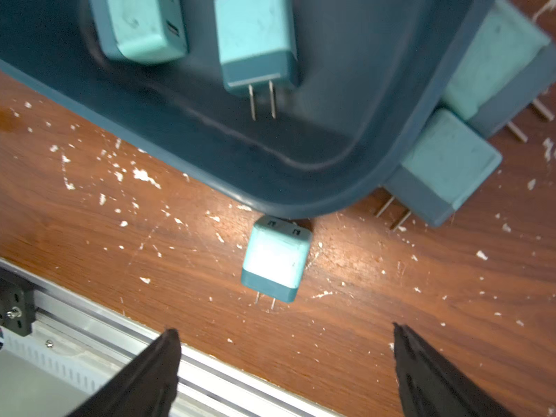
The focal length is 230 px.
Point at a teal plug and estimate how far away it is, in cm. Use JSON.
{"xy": [279, 245], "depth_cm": 14.9}
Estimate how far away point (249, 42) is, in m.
0.123
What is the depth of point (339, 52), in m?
0.137
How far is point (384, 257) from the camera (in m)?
0.164
